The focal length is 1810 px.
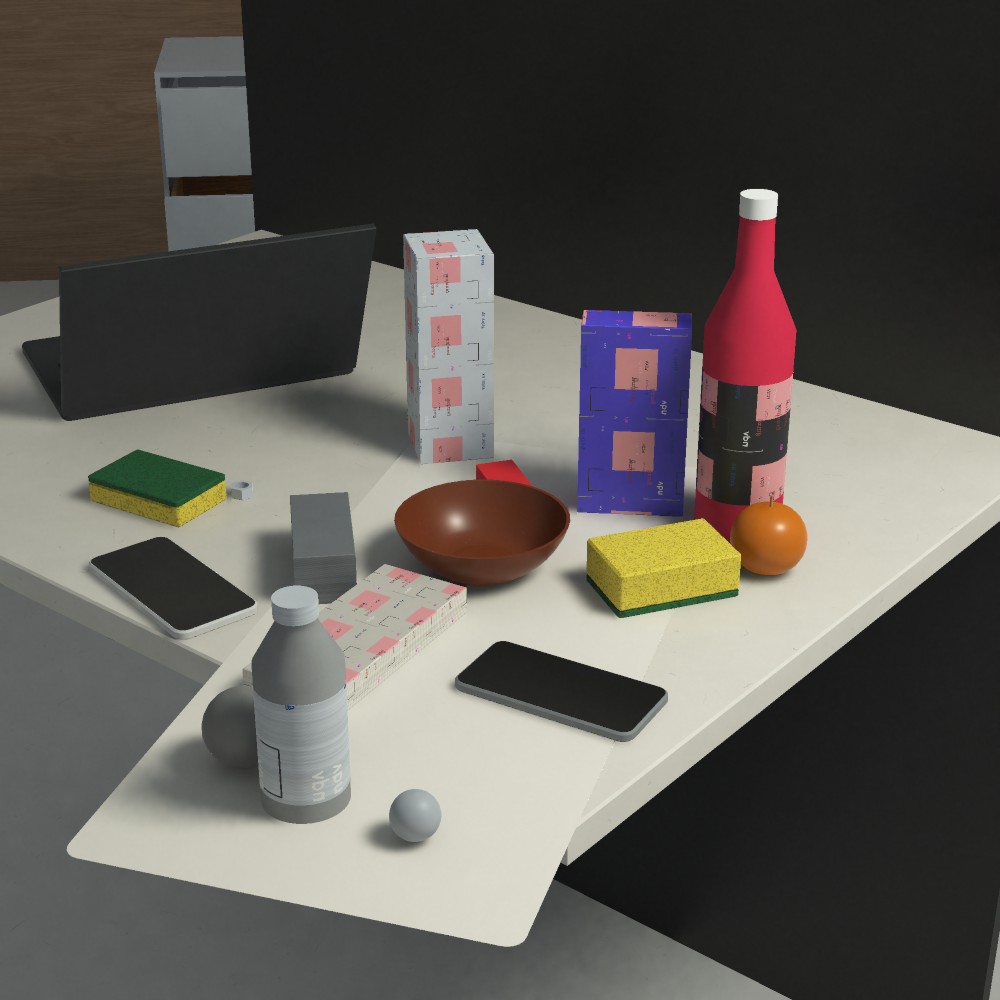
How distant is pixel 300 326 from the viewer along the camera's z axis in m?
1.822

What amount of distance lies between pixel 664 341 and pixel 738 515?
0.161 meters

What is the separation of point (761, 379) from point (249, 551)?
457 millimetres

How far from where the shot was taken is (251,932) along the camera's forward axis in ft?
7.623

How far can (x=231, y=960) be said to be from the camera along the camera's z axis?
227.5 centimetres

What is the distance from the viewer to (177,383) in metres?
1.814

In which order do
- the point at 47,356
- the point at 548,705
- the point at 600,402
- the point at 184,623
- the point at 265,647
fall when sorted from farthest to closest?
the point at 47,356 → the point at 600,402 → the point at 184,623 → the point at 548,705 → the point at 265,647

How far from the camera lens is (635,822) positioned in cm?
228.0

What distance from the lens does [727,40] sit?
1801 mm

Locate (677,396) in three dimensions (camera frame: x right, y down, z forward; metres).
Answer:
(0.153, -0.089, 1.554)

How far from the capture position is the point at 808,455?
5.650ft

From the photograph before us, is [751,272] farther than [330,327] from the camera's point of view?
No

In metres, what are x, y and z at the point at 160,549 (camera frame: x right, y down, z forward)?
(-0.288, 0.042, 1.533)

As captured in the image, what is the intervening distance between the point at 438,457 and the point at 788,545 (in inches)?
14.90

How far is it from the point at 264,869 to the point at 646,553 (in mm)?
448

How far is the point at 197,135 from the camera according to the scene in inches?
119.81

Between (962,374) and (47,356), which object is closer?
(962,374)
